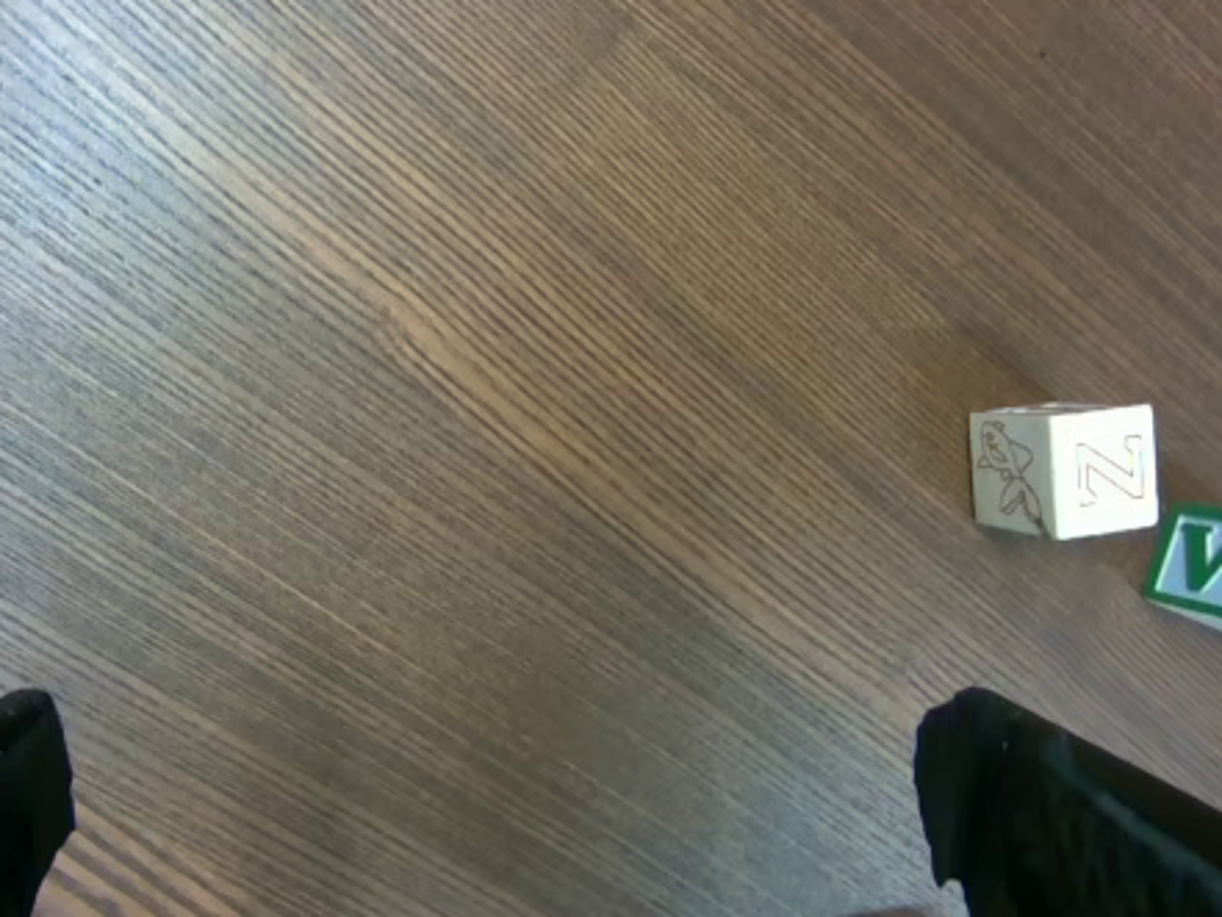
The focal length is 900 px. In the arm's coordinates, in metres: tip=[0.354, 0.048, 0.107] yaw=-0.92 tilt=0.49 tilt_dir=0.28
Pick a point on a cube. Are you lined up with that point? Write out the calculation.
Cube: at (1065, 455)
Where the gripper would land: (410, 560)
Gap right in the picture ~ 0.152 m
Gap up in the picture ~ 0.026 m
Picture right, in the arm's axes = (cos(yaw), sin(yaw)) = (cos(-0.92), sin(-0.92)) = (0.606, -0.796)
Picture up, in the arm's axes = (-sin(yaw), cos(yaw)) = (0.796, 0.606)
Move = gap right * picture right + gap up * picture up = 0.152 * (0.606, -0.796) + 0.026 * (0.796, 0.606) = (0.113, -0.105) m
Target = tip + move = (0.354, 0.048) + (0.113, -0.105) = (0.467, -0.057) m
Length of the move = sqrt(0.113**2 + (-0.105)**2) = 0.154 m
Lined up (within 0.02 m)? 0.154 >= 0.02, so no
